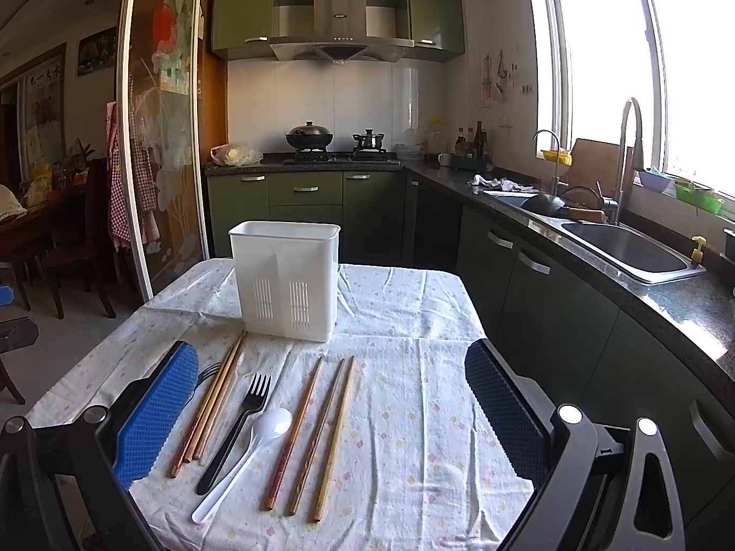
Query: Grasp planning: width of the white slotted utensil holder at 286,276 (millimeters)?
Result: 142 millimeters
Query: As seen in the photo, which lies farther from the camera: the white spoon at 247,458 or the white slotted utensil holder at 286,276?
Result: the white slotted utensil holder
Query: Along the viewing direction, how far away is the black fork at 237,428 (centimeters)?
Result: 30.6 centimeters
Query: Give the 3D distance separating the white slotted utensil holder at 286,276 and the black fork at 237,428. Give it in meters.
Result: 0.203 meters
